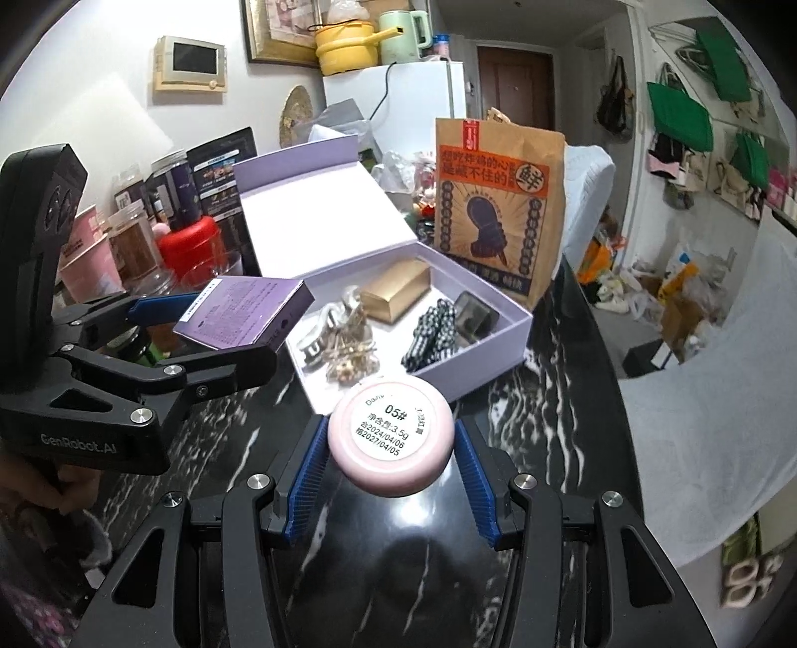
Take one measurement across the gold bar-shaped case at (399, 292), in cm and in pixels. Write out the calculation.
Real size ≈ 5.5 cm
Edges: (384, 272), (410, 307)
Size in the image = √((410 - 384)² + (307 - 272)²) = 44 px
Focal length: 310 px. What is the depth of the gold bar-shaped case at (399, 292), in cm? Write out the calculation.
Depth = focal length · real size / size in the image = 310 · 5.5 / 44 = 38.8 cm
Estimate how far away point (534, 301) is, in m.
0.353
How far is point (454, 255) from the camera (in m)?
0.395
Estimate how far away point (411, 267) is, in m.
0.398
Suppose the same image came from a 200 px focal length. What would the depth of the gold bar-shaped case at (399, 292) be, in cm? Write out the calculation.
Depth = focal length · real size / size in the image = 200 · 5.5 / 44 = 25.0 cm
